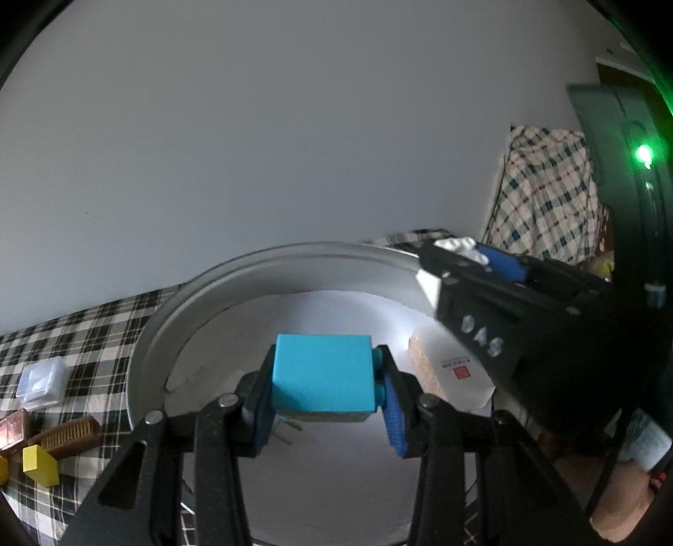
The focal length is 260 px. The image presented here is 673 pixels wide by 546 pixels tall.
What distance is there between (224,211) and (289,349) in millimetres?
308

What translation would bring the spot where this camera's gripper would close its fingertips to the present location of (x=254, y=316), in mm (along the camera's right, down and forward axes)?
(-65, -10, 85)

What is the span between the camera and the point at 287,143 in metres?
0.33

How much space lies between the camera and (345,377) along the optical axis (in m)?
0.10

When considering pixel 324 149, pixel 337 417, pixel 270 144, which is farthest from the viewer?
pixel 324 149

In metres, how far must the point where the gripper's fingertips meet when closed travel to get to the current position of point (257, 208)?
0.30

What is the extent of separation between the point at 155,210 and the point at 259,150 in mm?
172

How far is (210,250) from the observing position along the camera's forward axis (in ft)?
1.18

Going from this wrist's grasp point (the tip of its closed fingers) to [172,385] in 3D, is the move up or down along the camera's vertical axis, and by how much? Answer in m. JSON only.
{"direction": "down", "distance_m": 0.039}

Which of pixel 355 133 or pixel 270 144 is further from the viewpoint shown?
pixel 355 133

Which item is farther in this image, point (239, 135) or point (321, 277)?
point (239, 135)

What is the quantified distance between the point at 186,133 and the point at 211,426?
0.36 metres

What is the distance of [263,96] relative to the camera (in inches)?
11.09

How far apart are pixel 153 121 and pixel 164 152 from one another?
0.05 metres

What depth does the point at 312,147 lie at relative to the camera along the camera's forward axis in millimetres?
353

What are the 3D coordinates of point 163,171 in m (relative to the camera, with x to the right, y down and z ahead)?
(-0.228, -0.160, 0.274)

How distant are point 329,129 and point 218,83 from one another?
0.607ft

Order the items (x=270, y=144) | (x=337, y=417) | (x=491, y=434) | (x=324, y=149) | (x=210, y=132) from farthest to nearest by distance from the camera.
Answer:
(x=324, y=149) → (x=270, y=144) → (x=210, y=132) → (x=337, y=417) → (x=491, y=434)

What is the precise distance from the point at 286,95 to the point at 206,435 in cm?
39.9

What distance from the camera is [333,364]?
0.334ft

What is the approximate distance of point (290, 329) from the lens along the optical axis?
212mm

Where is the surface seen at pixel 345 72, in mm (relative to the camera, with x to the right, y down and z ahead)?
(25, -343, 303)

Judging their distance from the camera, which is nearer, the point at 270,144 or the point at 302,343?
the point at 302,343

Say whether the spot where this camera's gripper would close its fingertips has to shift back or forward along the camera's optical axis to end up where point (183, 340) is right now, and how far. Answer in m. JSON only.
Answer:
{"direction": "forward", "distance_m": 0.052}

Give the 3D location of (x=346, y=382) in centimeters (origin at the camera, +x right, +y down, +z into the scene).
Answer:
(0.7, 3.8, 9.7)

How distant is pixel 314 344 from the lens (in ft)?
0.35

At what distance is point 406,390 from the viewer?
8.6cm
